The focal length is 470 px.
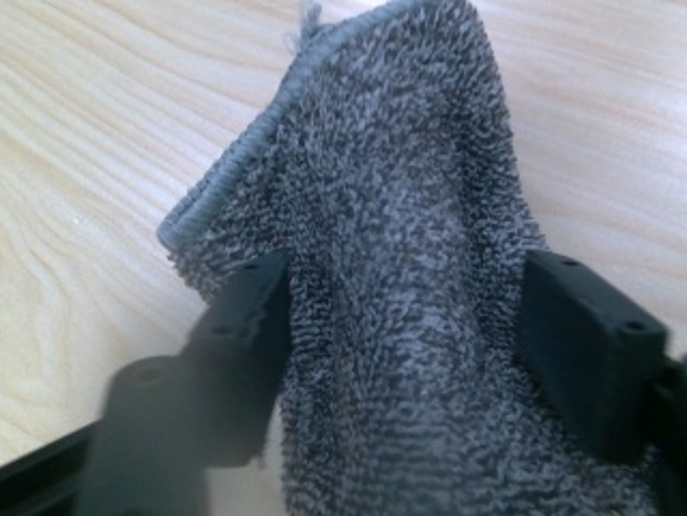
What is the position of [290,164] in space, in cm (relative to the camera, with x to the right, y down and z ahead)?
(-1.1, -2.0, 10.3)

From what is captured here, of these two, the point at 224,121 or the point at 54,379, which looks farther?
the point at 224,121

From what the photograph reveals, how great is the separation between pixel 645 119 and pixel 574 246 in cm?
5.9

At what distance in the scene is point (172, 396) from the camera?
0.200 ft

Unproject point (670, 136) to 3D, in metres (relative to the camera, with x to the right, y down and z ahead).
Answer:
(0.112, -0.042, 0.154)

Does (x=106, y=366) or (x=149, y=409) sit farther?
(x=106, y=366)

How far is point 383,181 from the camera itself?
0.092 metres

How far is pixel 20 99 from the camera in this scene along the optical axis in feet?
0.695

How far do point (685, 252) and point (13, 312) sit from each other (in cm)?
21.5

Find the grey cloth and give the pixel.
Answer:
(393, 267)

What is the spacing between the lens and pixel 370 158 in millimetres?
94

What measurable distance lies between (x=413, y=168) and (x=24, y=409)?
13.7 centimetres

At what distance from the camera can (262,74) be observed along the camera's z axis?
7.73 inches

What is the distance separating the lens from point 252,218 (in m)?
0.109

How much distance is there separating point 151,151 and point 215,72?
4.6cm

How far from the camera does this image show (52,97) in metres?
0.209

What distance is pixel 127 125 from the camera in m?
0.194

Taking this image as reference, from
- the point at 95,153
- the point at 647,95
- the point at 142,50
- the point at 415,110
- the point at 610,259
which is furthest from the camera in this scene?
the point at 142,50
